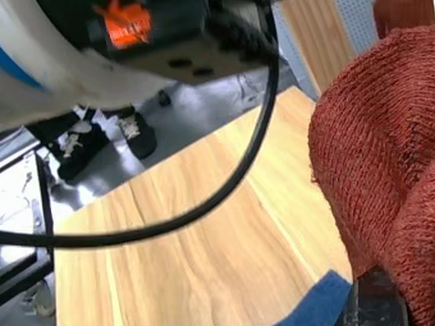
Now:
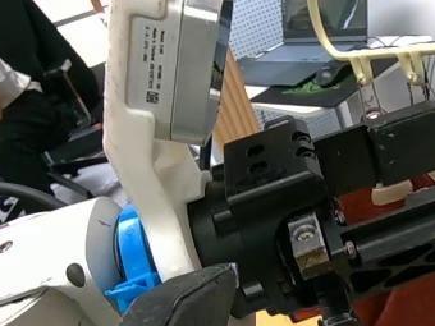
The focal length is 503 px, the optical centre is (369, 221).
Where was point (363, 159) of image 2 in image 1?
out of view
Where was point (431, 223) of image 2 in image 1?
moved
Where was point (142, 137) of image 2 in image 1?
out of view
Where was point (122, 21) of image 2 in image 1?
out of view
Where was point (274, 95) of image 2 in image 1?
out of view
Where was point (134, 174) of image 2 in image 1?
out of view
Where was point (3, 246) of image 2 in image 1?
out of view
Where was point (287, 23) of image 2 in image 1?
out of view
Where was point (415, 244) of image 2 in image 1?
moved
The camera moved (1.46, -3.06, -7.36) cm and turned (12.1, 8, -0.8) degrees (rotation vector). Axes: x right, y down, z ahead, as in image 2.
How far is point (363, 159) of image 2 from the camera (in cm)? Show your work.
Match in image 1: out of view, so can't triangulate
Depth: about 19.1 cm
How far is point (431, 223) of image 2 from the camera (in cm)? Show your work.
Match in image 1: it moved, so can't triangulate
Depth: about 14.5 cm
